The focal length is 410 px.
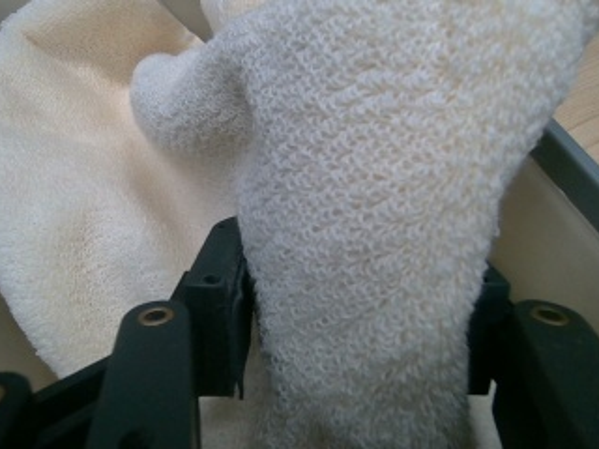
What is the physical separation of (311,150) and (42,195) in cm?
10.5

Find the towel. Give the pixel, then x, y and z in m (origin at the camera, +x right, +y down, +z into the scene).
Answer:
[377,246], at (0.013, 0.004, 0.069)

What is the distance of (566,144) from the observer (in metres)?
0.115

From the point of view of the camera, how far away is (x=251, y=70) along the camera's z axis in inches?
3.03

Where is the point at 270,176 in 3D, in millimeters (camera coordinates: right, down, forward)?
(-6, -9, 76)

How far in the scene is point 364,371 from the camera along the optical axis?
0.231ft

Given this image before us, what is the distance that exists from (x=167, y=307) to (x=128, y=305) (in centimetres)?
5.8

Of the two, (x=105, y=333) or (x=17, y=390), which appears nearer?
(x=17, y=390)

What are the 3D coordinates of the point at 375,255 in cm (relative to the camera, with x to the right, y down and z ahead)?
(1.3, 0.5, 6.9)

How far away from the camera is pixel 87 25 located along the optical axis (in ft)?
0.606

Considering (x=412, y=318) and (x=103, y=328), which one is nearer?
(x=412, y=318)

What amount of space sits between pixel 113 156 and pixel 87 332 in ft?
0.258

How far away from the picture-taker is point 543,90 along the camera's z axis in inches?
2.61

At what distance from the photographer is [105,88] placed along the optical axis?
0.203 metres

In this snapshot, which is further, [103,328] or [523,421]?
[103,328]

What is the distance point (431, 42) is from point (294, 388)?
6.5 cm

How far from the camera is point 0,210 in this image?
12.3cm

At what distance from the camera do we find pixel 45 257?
0.393 ft
